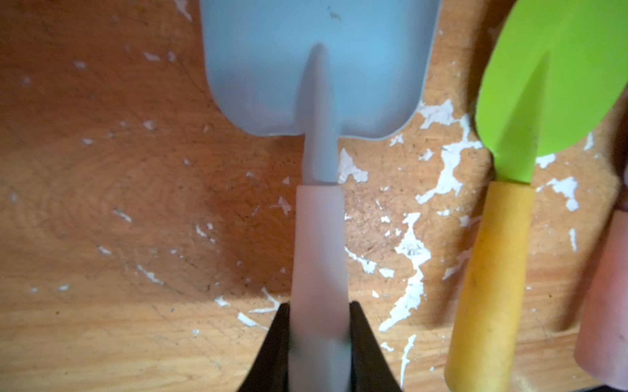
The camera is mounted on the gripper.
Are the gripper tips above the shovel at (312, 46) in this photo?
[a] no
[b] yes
[a]
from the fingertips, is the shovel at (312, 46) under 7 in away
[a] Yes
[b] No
[a]
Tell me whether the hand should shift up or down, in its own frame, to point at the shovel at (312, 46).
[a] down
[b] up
[b]
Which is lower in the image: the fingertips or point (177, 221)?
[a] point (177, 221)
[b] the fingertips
[b]
